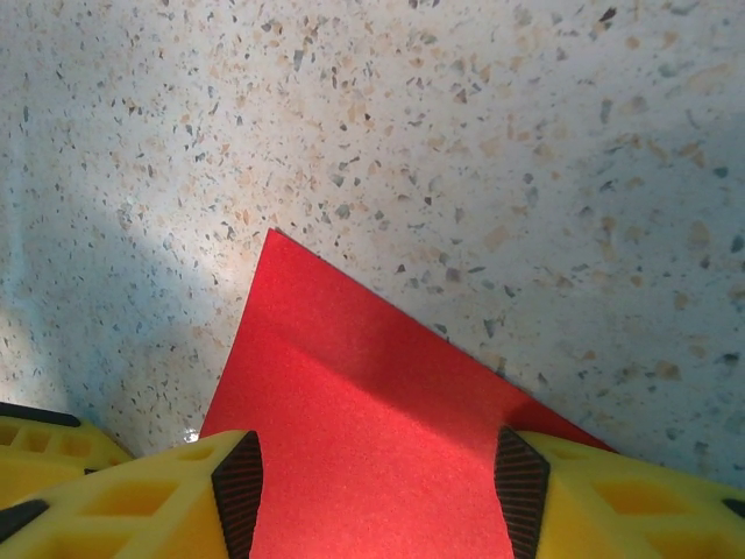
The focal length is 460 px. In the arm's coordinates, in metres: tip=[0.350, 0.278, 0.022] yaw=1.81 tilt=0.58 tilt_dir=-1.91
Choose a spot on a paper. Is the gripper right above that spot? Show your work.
Paper: at (373, 408)
Where the gripper would land: (406, 429)
Error right in the image ≈ -0.008 m
Error up in the image ≈ 0.004 m
Image right, in the arm's axes = (cos(yaw), sin(yaw)) = (cos(1.81), sin(1.81)) = (-0.237, 0.972)
Image up, in the arm's axes = (-sin(yaw), cos(yaw)) = (-0.972, -0.237)
Move = error right · image right + error up · image up = -0.008 · (-0.237, 0.972) + 0.004 · (-0.972, -0.237) = (-0.002, -0.009) m
Goal = tip + move = (0.350, 0.278) + (-0.002, -0.009) = (0.348, 0.269) m
Length of the move = √((-0.002)² + (-0.009)²) = 0.009 m
Lined up (within 0.02 m)? 0.009 < 0.02, so yes
